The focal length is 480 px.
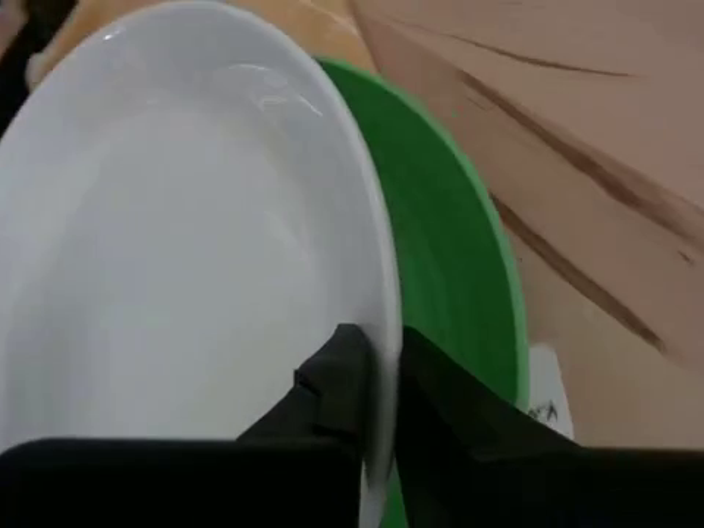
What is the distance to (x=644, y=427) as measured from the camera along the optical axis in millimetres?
156

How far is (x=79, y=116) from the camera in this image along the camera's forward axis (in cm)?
16.9

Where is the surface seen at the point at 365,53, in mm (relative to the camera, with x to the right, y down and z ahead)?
(6, -99, 226)

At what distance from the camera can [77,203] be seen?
180mm

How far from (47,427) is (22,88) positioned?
299 millimetres

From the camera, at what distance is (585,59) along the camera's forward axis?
0.19 metres

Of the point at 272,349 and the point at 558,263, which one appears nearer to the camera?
the point at 272,349

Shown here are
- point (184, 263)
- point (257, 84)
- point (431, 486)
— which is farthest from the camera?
point (184, 263)

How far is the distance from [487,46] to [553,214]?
0.08 meters

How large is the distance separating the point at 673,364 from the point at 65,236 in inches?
8.74

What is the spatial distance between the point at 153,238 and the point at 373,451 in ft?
0.39

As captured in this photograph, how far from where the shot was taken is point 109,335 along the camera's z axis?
0.17 meters

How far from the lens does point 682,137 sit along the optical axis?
16.9 cm

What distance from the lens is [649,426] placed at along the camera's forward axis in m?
0.15

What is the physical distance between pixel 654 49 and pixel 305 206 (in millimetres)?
143

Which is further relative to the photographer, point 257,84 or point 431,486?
point 257,84

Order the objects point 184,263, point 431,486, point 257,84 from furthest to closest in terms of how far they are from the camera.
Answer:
point 184,263 > point 257,84 > point 431,486

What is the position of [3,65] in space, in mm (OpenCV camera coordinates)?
(-284, -163, 365)

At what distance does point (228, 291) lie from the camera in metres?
0.15

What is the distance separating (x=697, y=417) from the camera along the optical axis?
151 mm

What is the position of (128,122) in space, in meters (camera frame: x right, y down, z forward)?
(-0.083, -0.052, 0.169)

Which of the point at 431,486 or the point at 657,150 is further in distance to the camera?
the point at 657,150

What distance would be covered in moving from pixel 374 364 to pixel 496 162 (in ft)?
0.43
